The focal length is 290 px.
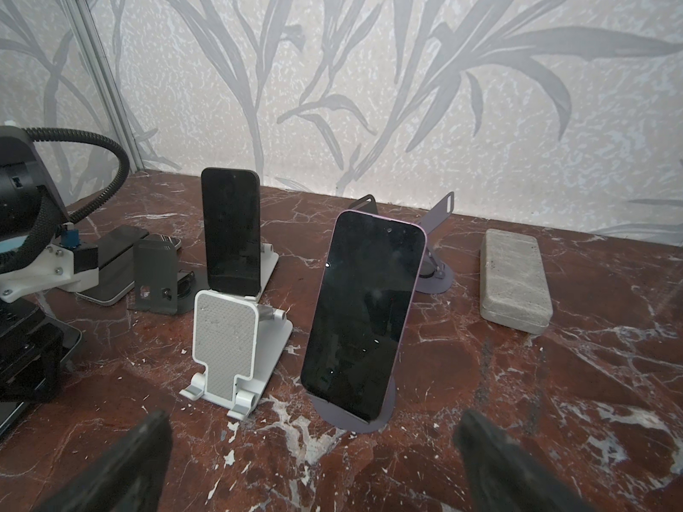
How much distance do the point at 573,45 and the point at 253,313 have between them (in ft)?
1.856

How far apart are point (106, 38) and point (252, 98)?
38.0cm

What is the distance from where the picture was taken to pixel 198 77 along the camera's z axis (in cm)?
60.8

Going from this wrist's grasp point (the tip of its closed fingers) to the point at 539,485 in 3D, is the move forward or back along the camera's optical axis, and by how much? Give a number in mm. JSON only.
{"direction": "back", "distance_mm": 27}

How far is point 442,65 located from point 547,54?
14.4 centimetres

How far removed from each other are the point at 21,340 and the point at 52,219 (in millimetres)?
106

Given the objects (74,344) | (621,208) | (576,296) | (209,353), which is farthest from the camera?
(621,208)

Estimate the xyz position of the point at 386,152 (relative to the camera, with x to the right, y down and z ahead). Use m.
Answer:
(0.087, -0.193, 0.595)

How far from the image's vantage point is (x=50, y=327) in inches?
9.24

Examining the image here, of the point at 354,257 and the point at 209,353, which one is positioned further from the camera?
the point at 209,353

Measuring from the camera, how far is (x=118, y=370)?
0.932 ft

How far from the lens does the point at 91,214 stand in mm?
533

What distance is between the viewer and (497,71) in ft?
1.604

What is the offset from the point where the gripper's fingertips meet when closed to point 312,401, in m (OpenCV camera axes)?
(-0.020, 0.080, 0.182)

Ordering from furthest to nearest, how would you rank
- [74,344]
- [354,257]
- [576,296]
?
1. [576,296]
2. [74,344]
3. [354,257]

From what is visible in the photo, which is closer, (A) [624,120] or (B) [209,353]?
(B) [209,353]

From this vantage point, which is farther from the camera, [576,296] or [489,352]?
[576,296]

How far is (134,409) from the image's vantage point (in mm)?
255

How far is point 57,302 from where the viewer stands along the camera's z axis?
351 mm

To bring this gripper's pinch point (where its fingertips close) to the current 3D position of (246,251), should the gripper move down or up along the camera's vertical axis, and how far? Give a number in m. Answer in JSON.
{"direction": "up", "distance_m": 0.056}

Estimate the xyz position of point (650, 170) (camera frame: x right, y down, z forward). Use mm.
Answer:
(481, -126, 509)

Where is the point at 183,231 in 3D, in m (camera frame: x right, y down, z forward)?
(-0.290, -0.042, 0.497)

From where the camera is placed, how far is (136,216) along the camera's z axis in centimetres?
53.4

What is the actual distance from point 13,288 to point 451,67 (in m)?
0.623

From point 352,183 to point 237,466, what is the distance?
0.531 m

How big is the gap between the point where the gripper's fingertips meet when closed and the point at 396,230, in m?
0.150

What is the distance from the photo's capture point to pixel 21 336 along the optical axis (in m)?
0.209
